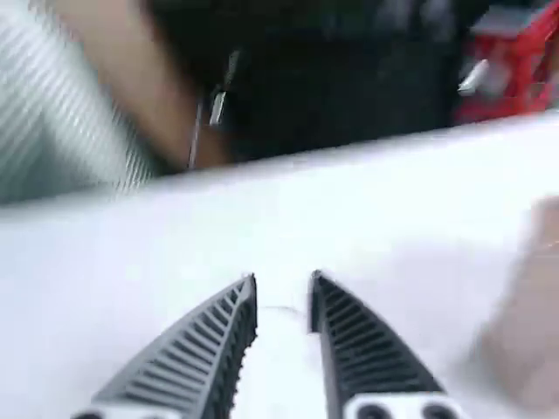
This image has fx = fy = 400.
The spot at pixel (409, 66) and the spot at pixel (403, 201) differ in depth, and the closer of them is the spot at pixel (403, 201).
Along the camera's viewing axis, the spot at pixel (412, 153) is forty centimetres out.
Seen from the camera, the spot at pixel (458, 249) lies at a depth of thirty-three centimetres.
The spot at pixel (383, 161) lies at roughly forty centimetres from the camera.
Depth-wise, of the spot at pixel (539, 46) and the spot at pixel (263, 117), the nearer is the spot at pixel (263, 117).
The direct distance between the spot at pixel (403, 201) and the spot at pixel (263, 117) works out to thirty-four centimetres.
